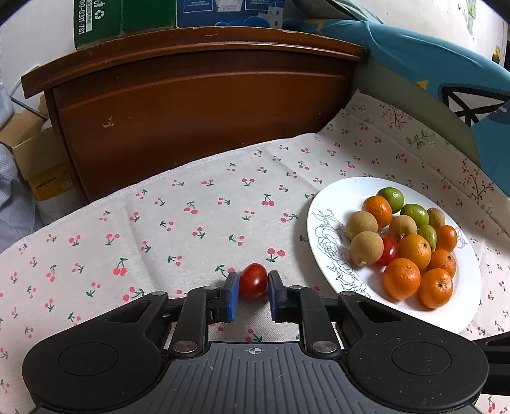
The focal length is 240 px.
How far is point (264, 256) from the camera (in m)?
0.192
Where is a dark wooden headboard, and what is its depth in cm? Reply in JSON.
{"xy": [204, 121], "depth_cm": 28.6}
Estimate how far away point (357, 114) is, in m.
0.343
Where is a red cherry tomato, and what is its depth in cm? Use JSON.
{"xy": [253, 280], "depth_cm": 14.8}
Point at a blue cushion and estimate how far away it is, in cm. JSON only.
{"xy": [430, 64], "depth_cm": 21.3}
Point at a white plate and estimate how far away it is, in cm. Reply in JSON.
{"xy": [324, 207], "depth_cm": 22.5}
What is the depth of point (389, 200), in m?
0.219
